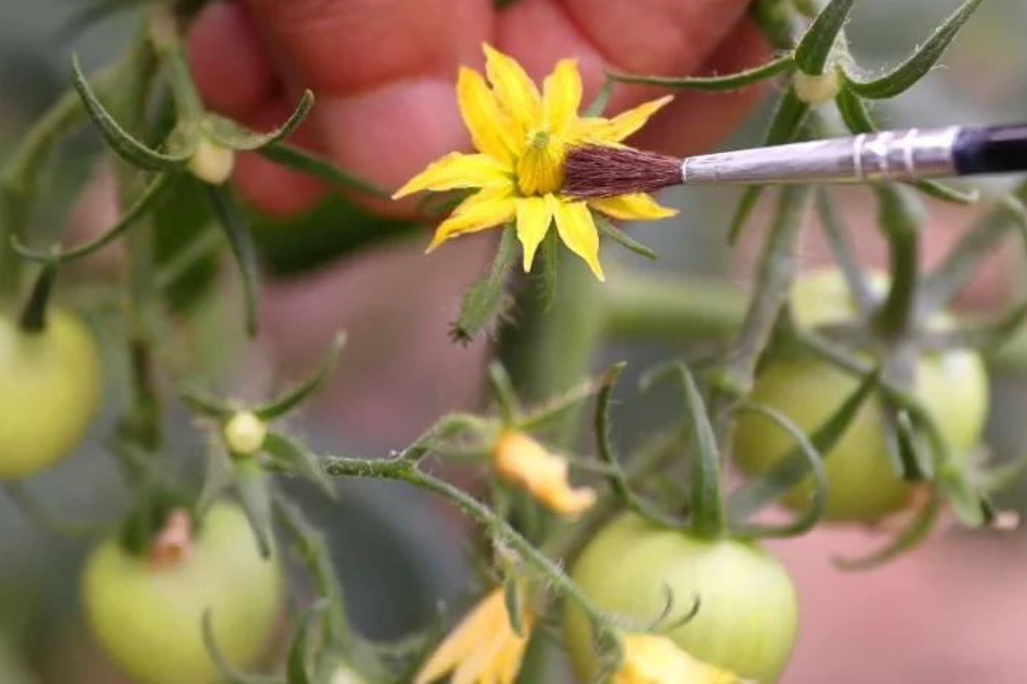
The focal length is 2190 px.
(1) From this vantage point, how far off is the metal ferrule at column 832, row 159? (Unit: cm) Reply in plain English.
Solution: It's about 16.7 cm away.
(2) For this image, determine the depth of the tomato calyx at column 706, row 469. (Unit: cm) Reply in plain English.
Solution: Estimated at 18.7 cm.
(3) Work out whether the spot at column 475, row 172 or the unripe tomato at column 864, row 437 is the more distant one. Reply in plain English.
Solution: the unripe tomato at column 864, row 437
